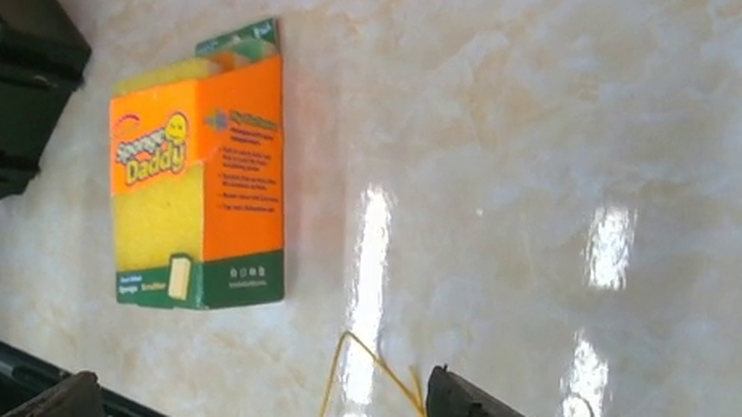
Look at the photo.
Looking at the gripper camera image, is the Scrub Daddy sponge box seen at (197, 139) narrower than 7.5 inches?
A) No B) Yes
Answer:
B
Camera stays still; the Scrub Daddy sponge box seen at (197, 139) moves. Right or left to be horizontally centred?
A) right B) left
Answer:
A
